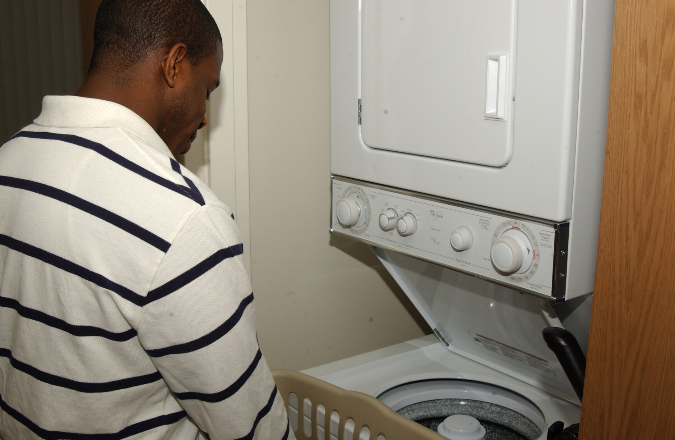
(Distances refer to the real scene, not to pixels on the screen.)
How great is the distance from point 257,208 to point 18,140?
0.84m

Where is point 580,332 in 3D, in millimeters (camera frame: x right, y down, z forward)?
(503, 233, 1214)

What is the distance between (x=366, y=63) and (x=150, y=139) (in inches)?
25.0

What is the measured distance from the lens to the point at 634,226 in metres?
0.78

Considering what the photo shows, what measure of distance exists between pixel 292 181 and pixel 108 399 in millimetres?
996

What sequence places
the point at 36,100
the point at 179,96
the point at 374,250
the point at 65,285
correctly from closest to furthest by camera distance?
the point at 65,285 < the point at 179,96 < the point at 374,250 < the point at 36,100

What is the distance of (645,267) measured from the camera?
0.77m

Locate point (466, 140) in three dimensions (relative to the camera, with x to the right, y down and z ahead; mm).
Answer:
(242, -151, 1106)

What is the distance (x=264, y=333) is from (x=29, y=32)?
249 cm

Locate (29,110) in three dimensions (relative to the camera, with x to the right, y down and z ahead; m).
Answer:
(-1.73, -0.61, 3.29)

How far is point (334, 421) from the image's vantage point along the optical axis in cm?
142

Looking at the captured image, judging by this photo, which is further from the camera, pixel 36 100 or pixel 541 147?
pixel 36 100

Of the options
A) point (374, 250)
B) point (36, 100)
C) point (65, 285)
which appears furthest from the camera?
point (36, 100)

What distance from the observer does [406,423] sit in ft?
4.05

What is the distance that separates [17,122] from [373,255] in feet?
8.08

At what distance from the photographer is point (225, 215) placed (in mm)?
827

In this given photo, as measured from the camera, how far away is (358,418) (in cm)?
135

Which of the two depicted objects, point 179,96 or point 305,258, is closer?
point 179,96

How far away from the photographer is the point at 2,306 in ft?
2.75

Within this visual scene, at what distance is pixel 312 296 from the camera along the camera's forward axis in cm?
181

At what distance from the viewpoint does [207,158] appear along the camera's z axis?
1.53 metres

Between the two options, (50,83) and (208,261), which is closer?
(208,261)

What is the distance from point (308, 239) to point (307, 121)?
13.9 inches
